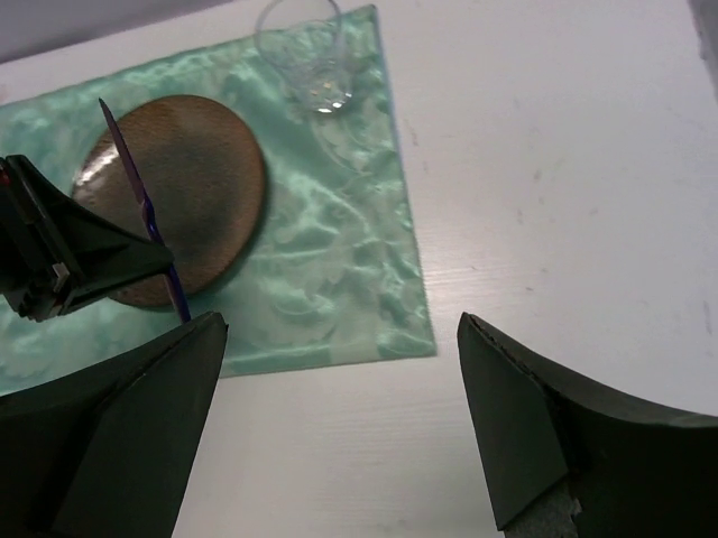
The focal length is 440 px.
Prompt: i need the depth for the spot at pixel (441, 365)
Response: 400 mm.

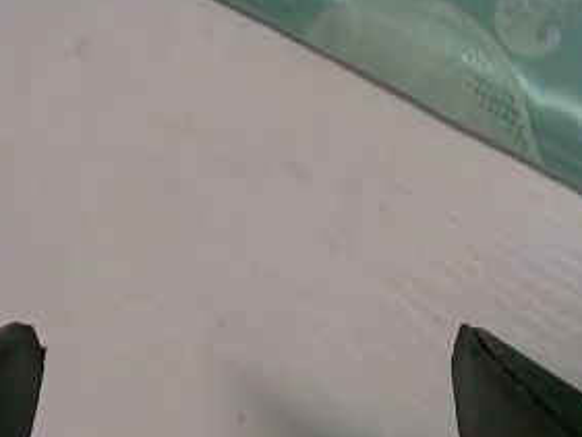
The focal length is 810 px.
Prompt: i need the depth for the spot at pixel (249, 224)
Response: 254 mm.

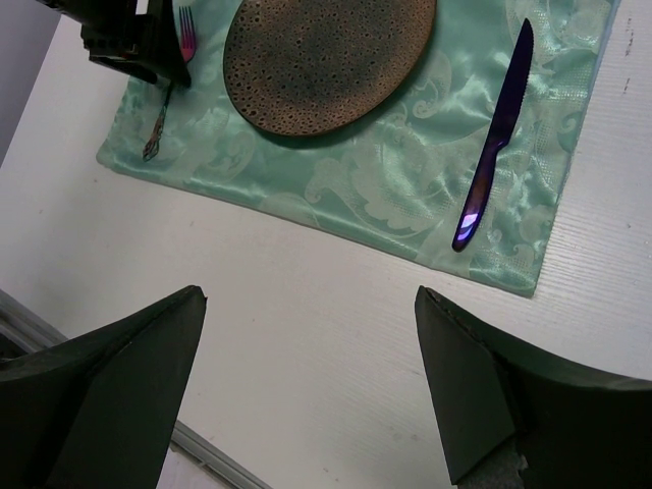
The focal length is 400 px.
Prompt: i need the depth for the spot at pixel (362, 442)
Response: 347 mm.

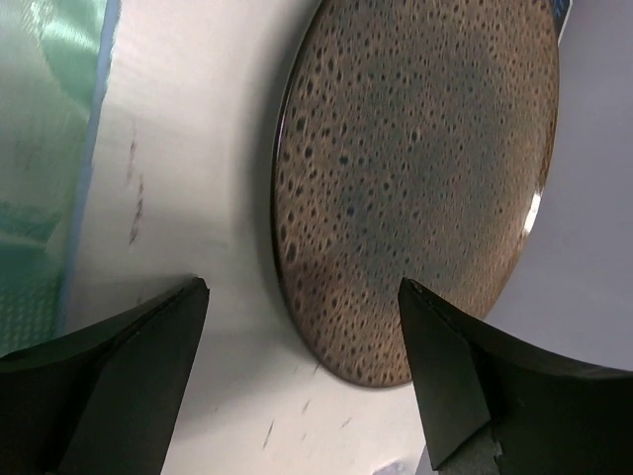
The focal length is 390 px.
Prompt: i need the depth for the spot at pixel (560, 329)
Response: 315 mm.

